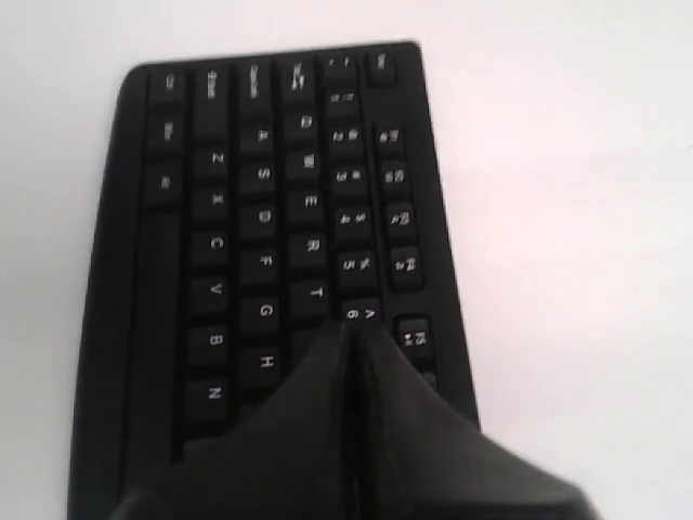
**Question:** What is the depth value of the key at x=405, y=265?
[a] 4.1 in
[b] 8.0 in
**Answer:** [b] 8.0 in

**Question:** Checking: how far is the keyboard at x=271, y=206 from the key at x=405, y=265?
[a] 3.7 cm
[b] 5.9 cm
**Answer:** [b] 5.9 cm

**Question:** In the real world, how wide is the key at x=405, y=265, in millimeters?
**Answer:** 12 mm.

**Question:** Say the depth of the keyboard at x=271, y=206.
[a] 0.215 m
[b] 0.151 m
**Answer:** [a] 0.215 m

